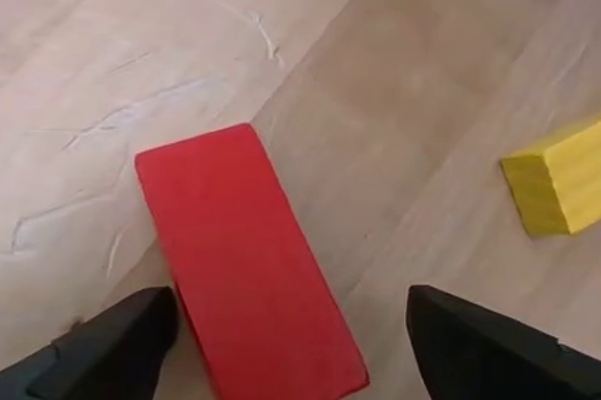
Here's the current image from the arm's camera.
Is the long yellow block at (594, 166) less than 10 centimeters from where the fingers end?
yes
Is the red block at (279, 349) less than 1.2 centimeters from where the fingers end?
no
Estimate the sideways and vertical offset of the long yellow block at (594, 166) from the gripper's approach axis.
7.4 centimeters to the right and 3.4 centimeters up
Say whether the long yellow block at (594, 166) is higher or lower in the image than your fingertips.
higher
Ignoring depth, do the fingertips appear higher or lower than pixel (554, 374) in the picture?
higher
